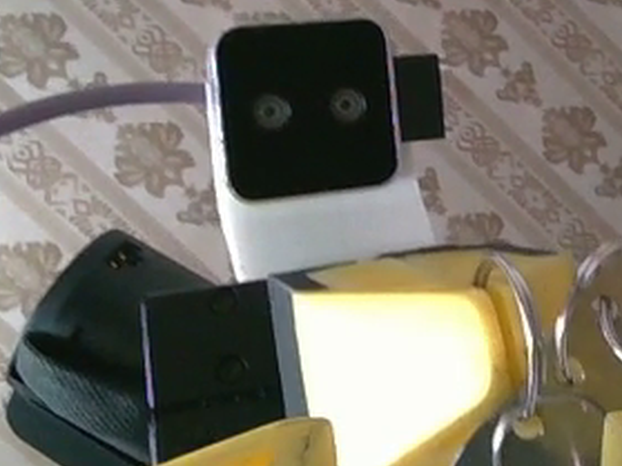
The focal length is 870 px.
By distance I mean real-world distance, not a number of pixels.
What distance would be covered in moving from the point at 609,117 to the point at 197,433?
72.6 centimetres

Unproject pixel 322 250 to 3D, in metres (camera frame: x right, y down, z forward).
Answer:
(0.003, 0.004, 0.213)

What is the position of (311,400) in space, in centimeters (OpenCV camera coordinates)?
(0.0, 2.6, 14.1)

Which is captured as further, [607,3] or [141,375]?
[607,3]

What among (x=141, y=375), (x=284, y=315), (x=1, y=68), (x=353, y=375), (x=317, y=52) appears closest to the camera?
(x=353, y=375)

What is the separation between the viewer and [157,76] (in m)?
0.795

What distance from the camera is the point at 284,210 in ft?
0.688

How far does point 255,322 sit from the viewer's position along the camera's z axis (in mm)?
198

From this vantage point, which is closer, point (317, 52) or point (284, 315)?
point (284, 315)

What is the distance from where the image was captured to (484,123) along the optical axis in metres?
0.818

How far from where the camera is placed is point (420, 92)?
217 mm

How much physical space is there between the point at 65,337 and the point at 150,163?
1.782 feet

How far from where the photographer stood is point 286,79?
20.5 cm

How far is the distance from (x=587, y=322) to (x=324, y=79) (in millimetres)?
105

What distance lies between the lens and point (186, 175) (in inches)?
31.43

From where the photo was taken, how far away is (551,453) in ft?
0.426

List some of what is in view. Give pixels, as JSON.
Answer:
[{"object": "small ring", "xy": [547, 444]}]

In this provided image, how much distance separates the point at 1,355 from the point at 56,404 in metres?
0.552
